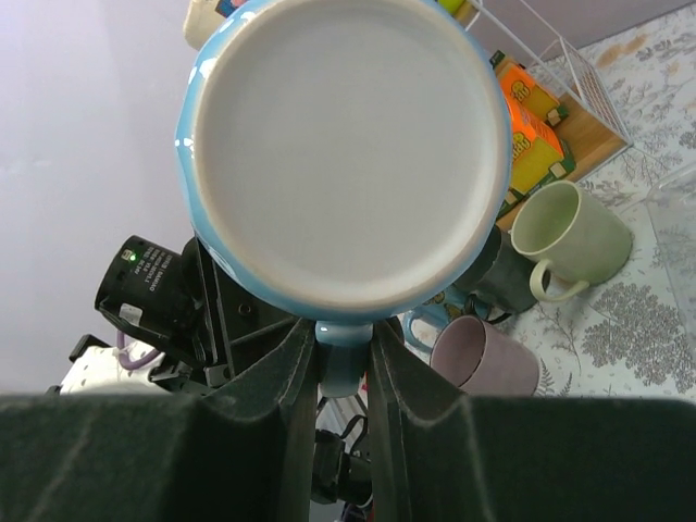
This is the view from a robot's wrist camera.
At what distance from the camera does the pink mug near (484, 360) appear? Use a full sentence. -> The distance between the lens and the pink mug near (484, 360) is 437 millimeters.
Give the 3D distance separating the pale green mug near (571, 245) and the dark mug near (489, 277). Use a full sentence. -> The 3D distance between the pale green mug near (571, 245) and the dark mug near (489, 277) comes to 98 millimeters.
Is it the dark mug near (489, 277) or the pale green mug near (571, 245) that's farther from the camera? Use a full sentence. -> Of the dark mug near (489, 277) and the pale green mug near (571, 245), the more distant from the viewpoint is the dark mug.
